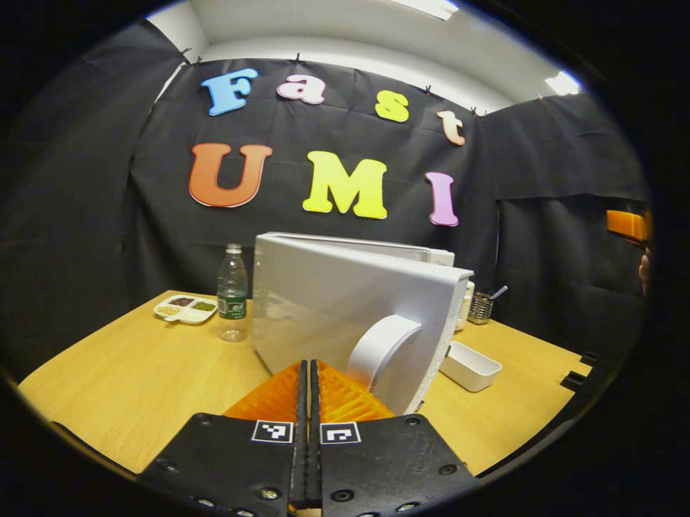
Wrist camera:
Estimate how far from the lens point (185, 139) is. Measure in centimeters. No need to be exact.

61 centimeters.

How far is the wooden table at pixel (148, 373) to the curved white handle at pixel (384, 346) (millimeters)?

347 millimeters.

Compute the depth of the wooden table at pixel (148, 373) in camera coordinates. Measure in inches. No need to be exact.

8 inches.

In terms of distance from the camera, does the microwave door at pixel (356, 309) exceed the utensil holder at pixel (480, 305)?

No.

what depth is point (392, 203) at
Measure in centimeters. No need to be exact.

93 centimeters.

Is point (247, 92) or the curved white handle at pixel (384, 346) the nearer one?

The curved white handle at pixel (384, 346).

